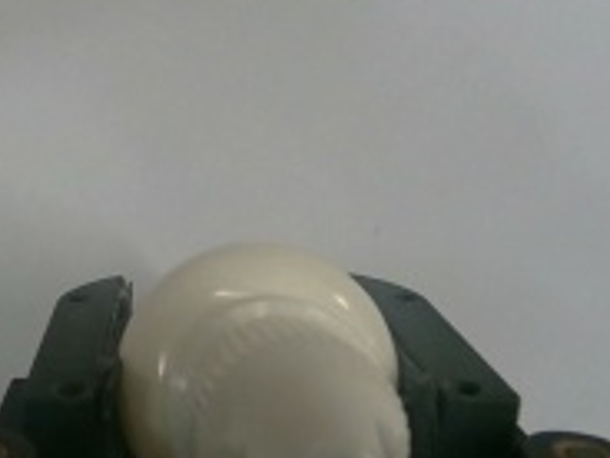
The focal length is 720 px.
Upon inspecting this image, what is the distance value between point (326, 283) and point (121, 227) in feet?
0.292

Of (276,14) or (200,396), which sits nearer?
(200,396)

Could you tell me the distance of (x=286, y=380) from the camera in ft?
0.236

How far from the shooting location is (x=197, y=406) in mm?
73

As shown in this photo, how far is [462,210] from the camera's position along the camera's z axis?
0.606 feet

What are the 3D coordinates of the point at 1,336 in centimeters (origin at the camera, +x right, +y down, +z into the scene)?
(-7.0, 2.5, 15.6)

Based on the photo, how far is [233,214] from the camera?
0.564 ft

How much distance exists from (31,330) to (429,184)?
10.1cm

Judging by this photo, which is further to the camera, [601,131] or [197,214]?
[601,131]

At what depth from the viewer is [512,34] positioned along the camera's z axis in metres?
0.193

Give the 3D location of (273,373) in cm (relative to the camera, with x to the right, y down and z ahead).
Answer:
(-0.3, 1.5, 7.2)

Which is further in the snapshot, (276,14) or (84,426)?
(276,14)

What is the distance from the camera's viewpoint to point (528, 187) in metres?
0.189

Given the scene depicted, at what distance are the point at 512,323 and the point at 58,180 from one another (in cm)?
11.4

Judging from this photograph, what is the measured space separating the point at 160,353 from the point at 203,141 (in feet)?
0.324

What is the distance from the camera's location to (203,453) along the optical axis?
7.1 centimetres

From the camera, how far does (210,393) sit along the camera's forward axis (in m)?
0.073

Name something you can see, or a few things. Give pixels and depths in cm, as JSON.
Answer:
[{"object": "small cream bottle", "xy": [266, 396], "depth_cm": 7.1}]
